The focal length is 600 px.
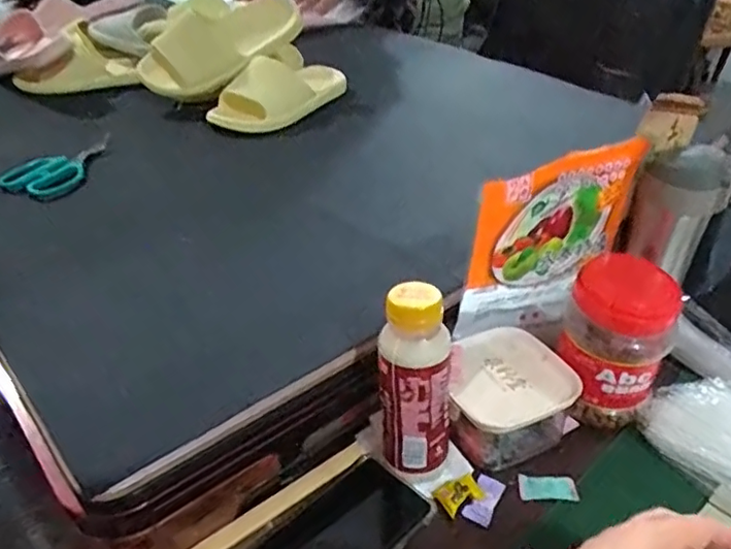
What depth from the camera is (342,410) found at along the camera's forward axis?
503 millimetres

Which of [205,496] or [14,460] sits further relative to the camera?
[14,460]

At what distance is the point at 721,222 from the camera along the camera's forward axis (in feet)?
2.45

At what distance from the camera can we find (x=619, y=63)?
1361mm

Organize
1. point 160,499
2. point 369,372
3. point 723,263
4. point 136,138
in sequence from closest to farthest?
point 160,499, point 369,372, point 723,263, point 136,138

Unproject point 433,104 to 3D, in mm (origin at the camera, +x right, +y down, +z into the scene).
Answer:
(113, -281, 1001)

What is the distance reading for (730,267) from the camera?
0.67m

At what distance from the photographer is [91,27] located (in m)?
1.04

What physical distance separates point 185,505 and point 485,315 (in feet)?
1.01

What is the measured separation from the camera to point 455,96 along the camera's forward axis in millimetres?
1035

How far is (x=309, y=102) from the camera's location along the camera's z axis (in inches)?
34.41

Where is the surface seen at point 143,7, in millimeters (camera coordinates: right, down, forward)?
(-363, -436, 988)

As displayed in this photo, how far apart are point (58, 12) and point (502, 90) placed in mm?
860

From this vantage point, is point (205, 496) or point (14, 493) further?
point (14, 493)

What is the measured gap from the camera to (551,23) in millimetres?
1342

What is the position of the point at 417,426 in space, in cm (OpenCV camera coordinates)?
(4.0, 11.8, 47.0)

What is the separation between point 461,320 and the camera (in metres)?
0.56

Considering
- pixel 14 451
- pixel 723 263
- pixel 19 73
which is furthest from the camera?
pixel 14 451

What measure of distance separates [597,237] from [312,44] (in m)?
0.72

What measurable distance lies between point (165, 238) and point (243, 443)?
1.888ft

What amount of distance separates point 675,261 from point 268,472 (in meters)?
0.41

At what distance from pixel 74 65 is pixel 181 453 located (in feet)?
2.44

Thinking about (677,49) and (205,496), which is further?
(677,49)
